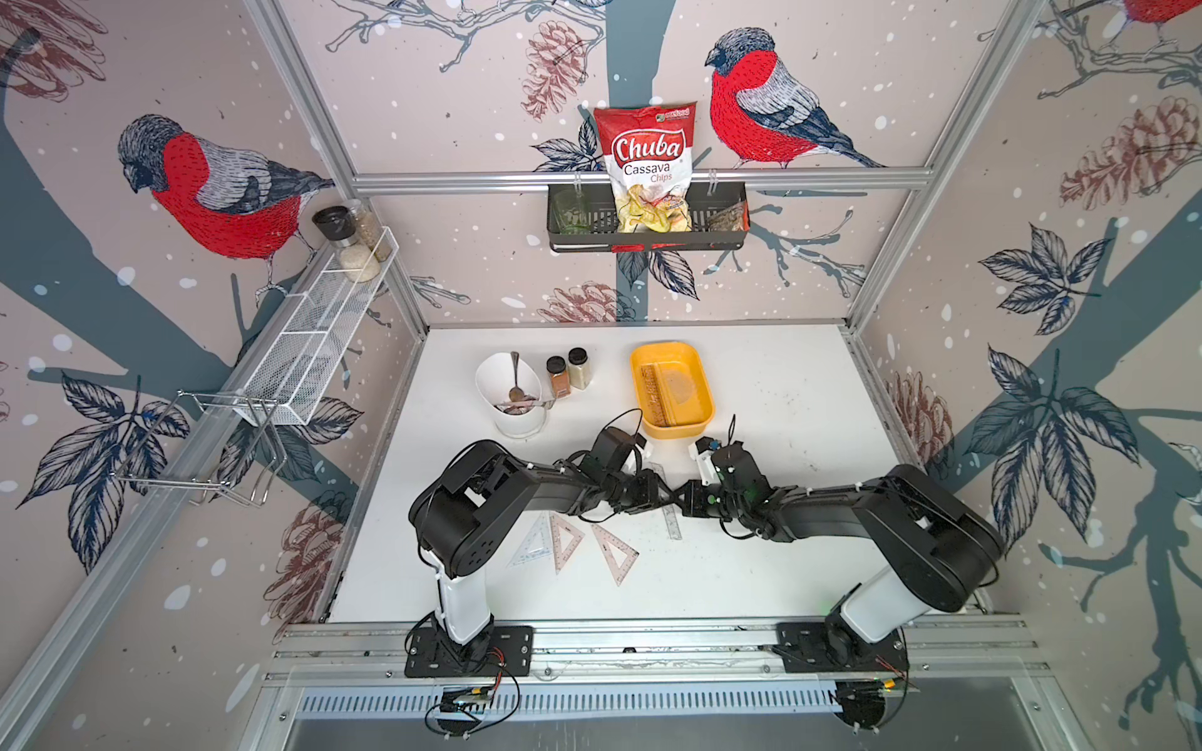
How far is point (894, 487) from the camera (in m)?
0.526
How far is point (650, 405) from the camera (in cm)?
105.2
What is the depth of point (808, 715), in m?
0.704
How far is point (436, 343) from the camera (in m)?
1.226
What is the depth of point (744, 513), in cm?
72.4
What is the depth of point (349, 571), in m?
0.846
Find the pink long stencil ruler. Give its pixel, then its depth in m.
(653, 383), 1.094 m
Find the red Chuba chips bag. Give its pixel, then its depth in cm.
(648, 163), 83.0 cm
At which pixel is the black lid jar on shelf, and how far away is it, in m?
(337, 223), 0.785 m
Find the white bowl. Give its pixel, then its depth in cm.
(523, 419), 95.4 cm
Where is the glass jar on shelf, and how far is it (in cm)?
(369, 228), 86.3 cm
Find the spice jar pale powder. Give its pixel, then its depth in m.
(580, 368), 1.036 m
